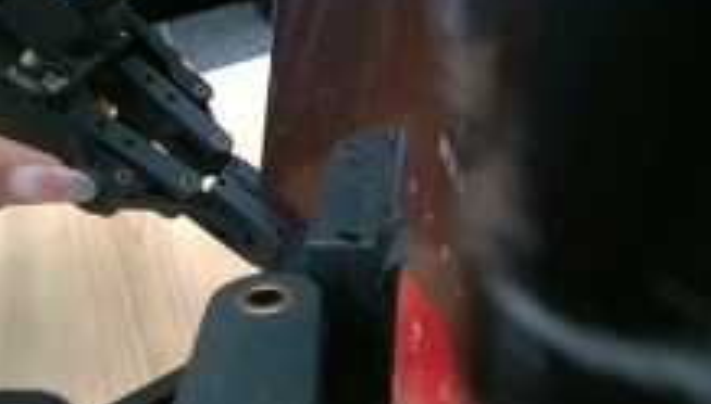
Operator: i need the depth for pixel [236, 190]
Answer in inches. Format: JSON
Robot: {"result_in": 10.1}
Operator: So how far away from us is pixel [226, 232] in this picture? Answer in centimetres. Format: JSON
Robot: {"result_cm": 25.7}
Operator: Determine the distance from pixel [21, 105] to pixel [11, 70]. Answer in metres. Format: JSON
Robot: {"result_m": 0.011}
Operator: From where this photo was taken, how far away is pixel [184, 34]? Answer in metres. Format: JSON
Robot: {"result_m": 1.676}
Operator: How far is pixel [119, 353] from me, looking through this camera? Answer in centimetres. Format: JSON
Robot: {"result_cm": 34.7}
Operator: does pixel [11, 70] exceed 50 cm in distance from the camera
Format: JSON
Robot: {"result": false}
